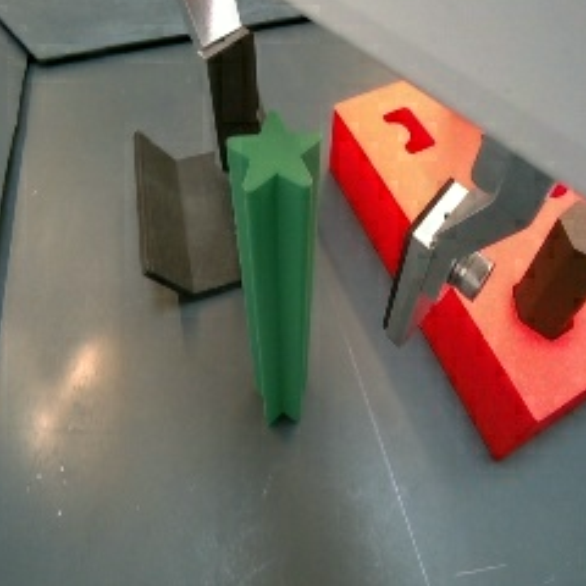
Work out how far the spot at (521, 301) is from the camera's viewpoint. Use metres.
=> The spot at (521, 301) sits about 0.221m away.
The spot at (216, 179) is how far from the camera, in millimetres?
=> The depth is 338mm.
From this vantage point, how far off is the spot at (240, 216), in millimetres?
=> Maybe 153mm.
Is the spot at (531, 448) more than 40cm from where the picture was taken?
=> no
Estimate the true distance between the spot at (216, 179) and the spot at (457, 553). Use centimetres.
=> Just about 27.6cm.
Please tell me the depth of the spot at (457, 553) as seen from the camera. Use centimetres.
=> Close to 21.2cm.
